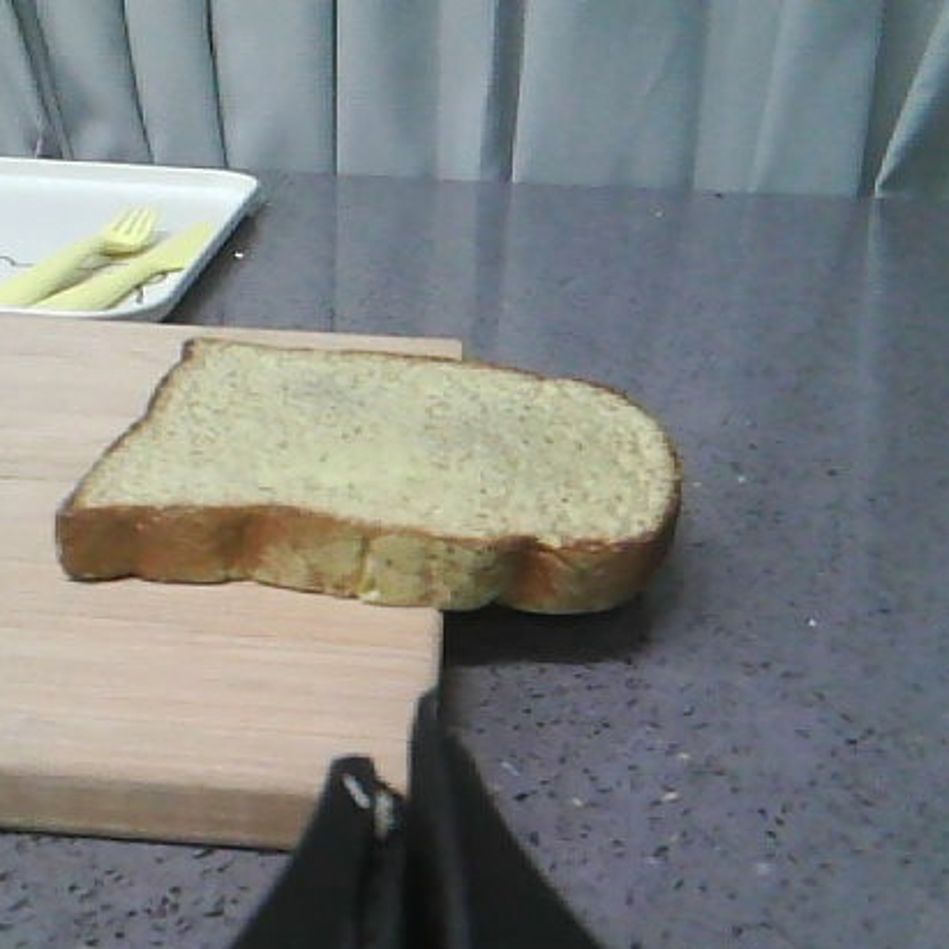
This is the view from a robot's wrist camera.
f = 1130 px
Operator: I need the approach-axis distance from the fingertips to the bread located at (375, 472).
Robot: approx. 0.168 m
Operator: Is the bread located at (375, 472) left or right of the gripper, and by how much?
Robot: 0.006 m left
